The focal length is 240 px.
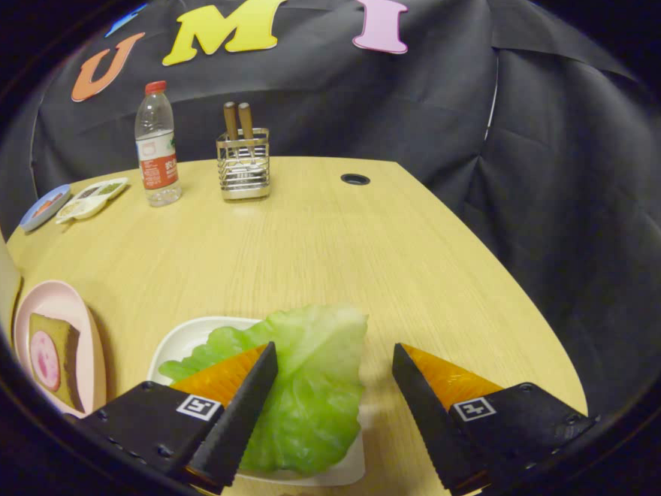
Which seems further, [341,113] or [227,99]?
[341,113]

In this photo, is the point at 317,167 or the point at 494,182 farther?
the point at 494,182

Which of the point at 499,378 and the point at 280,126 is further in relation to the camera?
the point at 280,126

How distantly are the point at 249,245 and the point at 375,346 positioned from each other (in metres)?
0.182

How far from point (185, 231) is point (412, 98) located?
727 mm

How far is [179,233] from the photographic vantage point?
0.886 ft

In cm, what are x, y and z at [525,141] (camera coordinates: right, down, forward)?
(55.7, -35.7, 45.4)

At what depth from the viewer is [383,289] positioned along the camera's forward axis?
0.230 meters

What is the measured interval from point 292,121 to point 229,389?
702 millimetres

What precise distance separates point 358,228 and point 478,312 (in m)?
0.194

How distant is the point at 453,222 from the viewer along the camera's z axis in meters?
0.374

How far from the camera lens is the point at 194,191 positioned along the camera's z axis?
0.373 m

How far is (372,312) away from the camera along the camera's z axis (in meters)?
0.204

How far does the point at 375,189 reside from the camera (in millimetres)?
449

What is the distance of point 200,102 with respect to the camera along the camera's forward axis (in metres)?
0.477

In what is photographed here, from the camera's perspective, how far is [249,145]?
0.936ft

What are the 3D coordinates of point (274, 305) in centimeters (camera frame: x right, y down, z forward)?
(-4.9, 5.7, 20.2)

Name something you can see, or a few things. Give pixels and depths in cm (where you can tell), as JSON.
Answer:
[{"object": "pink oval plate", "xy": [56, 302]}, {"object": "white square tray", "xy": [188, 340], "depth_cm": 15.0}]
